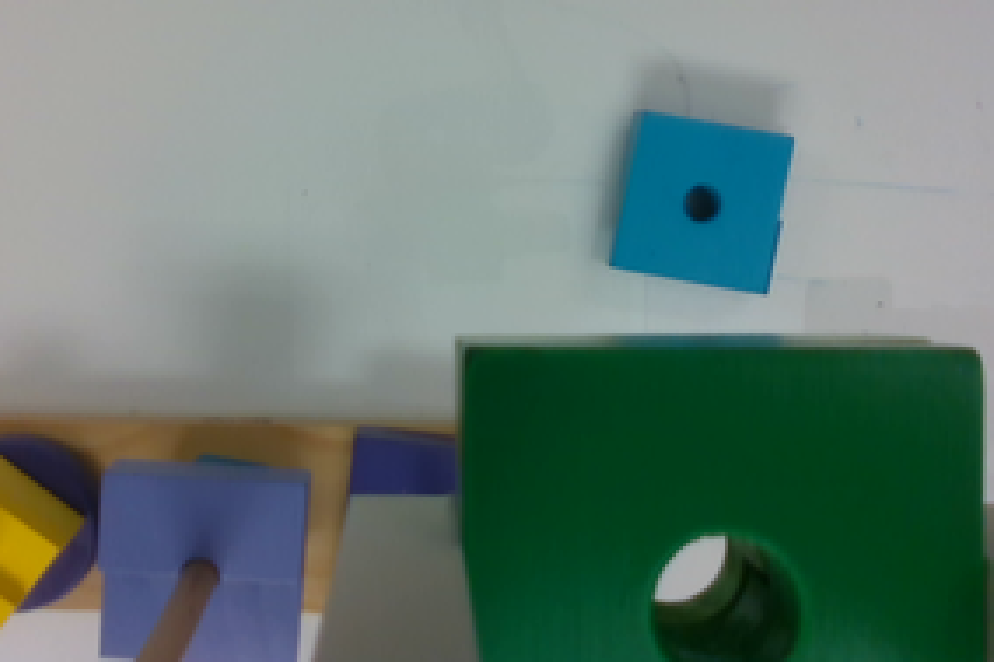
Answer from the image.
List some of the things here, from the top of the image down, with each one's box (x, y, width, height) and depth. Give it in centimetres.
1. blue cube: [612, 112, 182, 182]; 48.1 cm
2. purple square block: [350, 427, 108, 67]; 46.7 cm

